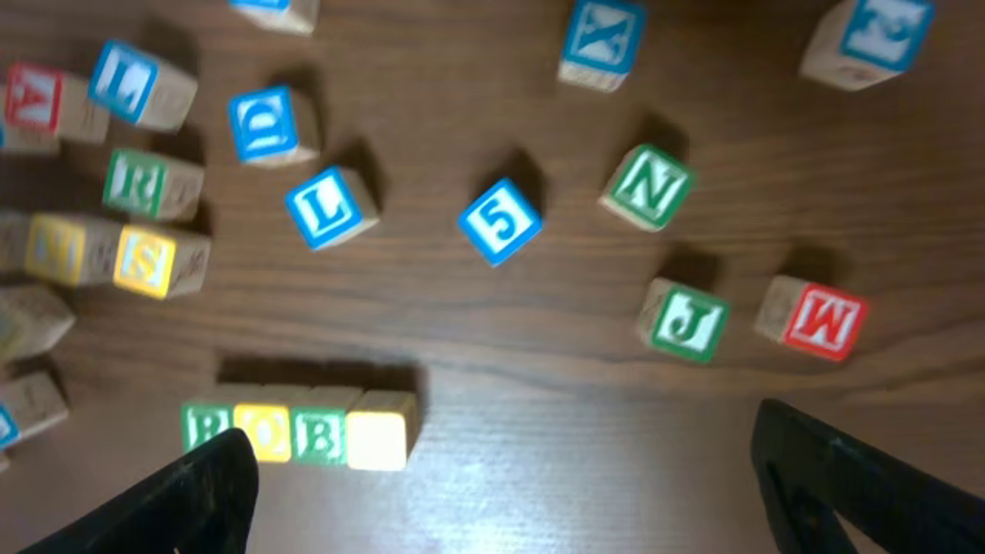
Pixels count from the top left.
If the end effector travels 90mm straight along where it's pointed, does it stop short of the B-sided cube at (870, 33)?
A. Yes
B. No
A
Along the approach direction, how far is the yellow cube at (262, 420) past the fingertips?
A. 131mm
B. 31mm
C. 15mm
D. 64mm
A
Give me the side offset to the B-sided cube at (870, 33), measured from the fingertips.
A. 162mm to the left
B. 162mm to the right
B
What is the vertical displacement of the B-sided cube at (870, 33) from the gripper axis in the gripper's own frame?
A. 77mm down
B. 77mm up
B
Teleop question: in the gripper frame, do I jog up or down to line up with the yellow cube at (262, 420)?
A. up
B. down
B
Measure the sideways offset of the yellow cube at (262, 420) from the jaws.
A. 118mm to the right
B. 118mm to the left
B
